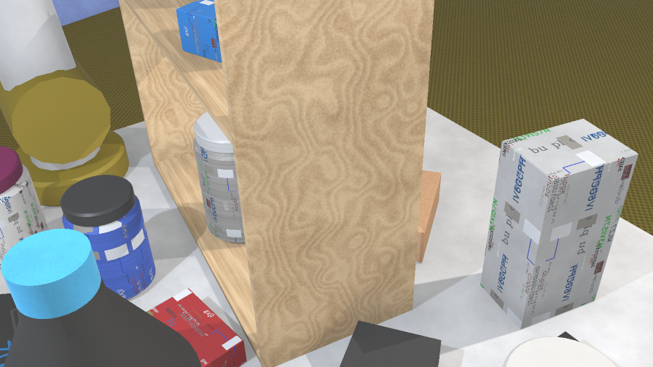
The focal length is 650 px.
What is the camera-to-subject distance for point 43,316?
8.83 inches

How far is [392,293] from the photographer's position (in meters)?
0.60

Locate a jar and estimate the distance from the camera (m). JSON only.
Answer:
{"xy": [111, 231], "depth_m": 0.590}

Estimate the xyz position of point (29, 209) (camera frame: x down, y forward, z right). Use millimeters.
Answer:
(24, 606, -277)

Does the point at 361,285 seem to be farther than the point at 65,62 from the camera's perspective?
No

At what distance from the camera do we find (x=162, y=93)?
79.0 cm

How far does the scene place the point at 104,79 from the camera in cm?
250.7

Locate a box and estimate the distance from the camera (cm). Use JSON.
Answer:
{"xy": [554, 219], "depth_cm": 52.9}

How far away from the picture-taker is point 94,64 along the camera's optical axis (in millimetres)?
2619

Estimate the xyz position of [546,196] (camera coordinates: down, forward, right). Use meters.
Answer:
(0.011, 0.514, 0.174)

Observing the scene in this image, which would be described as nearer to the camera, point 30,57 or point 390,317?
point 390,317

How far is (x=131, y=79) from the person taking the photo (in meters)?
2.50

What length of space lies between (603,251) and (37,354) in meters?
0.50

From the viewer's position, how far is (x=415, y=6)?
44.3 centimetres

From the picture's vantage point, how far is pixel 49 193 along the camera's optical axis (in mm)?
759

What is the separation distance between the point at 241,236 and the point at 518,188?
0.29 meters

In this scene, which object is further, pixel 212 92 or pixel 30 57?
pixel 30 57

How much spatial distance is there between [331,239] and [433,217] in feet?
0.76

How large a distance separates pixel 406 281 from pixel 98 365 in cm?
39.3
